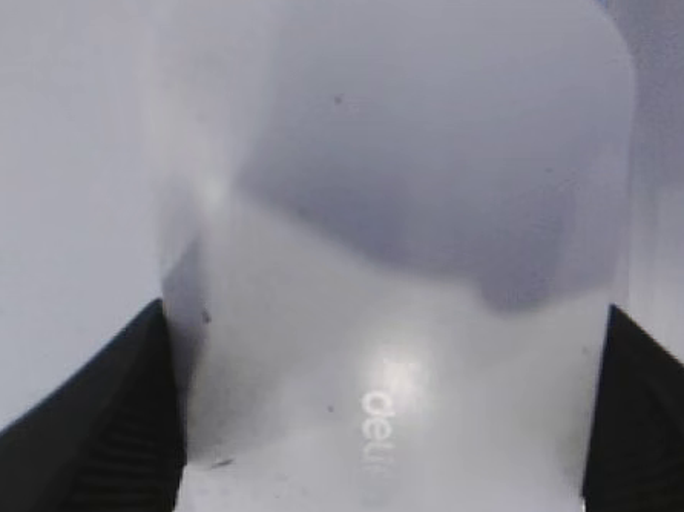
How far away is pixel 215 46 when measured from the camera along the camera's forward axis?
0.100 meters

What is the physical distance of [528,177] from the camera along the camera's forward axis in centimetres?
10.3

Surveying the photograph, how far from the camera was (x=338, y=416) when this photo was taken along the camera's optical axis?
120 millimetres

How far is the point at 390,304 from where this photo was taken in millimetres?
111

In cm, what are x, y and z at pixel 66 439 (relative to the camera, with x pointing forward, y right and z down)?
(8.5, -2.9, 1.9)

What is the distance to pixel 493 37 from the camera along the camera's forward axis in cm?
9.7

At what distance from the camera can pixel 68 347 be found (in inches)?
8.85

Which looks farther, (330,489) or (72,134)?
(72,134)

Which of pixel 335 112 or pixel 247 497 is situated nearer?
pixel 335 112

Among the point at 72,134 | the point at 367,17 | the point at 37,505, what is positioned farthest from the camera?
the point at 72,134

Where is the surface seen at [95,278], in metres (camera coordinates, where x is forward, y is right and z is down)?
(0.215, -0.068, 0.006)

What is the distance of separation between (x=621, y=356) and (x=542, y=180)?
0.084 ft

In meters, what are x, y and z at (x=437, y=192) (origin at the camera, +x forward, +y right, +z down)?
(0.104, 0.013, -0.009)

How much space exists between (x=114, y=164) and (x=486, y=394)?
126 mm

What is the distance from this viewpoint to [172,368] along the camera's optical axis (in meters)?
0.109

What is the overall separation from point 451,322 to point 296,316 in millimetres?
23

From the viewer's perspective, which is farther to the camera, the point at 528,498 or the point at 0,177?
the point at 0,177

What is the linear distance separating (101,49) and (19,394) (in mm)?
107

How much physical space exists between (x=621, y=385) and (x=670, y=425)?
0.012 metres

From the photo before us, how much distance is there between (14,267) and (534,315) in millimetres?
157

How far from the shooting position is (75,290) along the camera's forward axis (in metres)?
0.217

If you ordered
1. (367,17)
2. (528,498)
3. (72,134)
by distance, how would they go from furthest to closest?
1. (72,134)
2. (528,498)
3. (367,17)

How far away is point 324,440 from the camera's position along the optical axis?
12.3 centimetres
